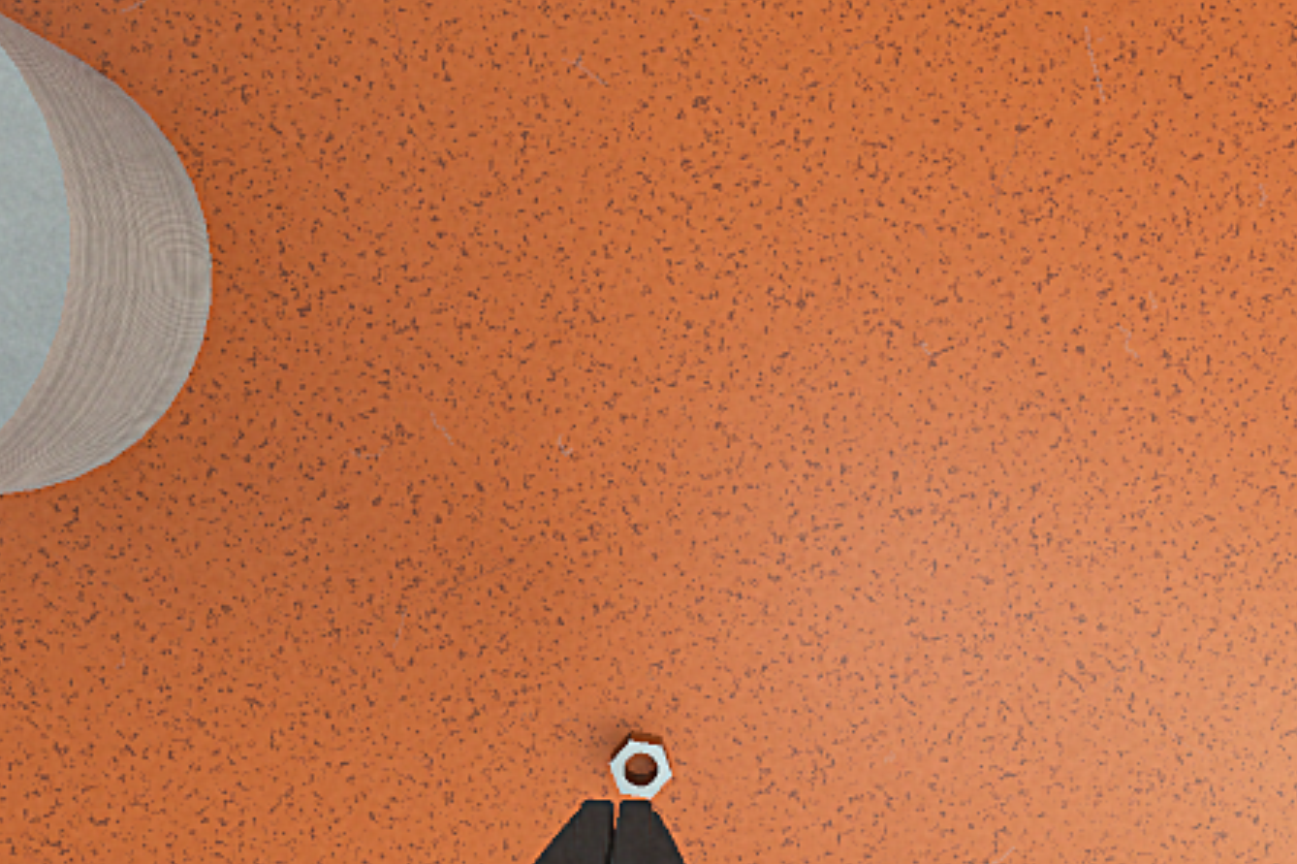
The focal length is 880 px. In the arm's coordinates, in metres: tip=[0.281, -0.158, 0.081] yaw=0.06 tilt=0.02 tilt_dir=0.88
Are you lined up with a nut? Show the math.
Nut: at (641, 781)
Going straight down, the gripper lands at: (632, 712)
Offset right in the image ≈ 0.002 m
Offset up in the image ≈ -0.015 m
Image right, in the arm's axes = (cos(yaw), sin(yaw)) = (cos(0.06), sin(0.06)) = (0.998, 0.060)
Image up, in the arm's axes = (-sin(yaw), cos(yaw)) = (-0.060, 0.998)
Move = offset right × image right + offset up × image up = 0.002 × (0.998, 0.060) + (-0.015) × (-0.060, 0.998) = (0.003, -0.015) m
Target = tip + move = (0.281, -0.158) + (0.003, -0.015) = (0.284, -0.173) m
Distance to move = √(0.003² + (-0.015)²) = 0.015 m
Lined up (within 0.02 m)? 0.015 < 0.02, so yes
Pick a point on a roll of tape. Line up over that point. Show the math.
Roll of tape: at (59, 269)
Going straight down, the gripper lands at: (632, 712)
Offset right in the image ≈ -0.097 m
Offset up in the image ≈ 0.097 m
Image right, in the arm's axes = (cos(yaw), sin(yaw)) = (cos(0.06), sin(0.06)) = (0.998, 0.060)
Image up, in the arm's axes = (-sin(yaw), cos(yaw)) = (-0.060, 0.998)
Move = offset right × image right + offset up × image up = -0.097 × (0.998, 0.060) + 0.097 × (-0.060, 0.998) = (-0.103, 0.091) m
Target = tip + move = (0.281, -0.158) + (-0.103, 0.091) = (0.178, -0.067) m
Distance to move = √((-0.103)² + 0.091²) = 0.137 m
Lined up before moving (within 0.02 m)? 0.137 ≥ 0.02, so no
